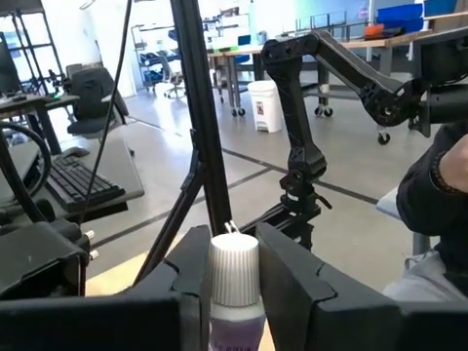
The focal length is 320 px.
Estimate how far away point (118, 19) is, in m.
5.333
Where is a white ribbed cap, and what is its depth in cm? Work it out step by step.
Pixel: (236, 292)
Opposite edges: (234, 233), (236, 306)
Apparent size = sqrt((236 - 234)**2 + (306 - 233)**2) = 73 px
True size ~ 2.1 cm
Depth = focal length * true size / apparent size = 320 * 2.1 / 73 = 9.2 cm
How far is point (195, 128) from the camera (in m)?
0.507
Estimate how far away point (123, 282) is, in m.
0.626
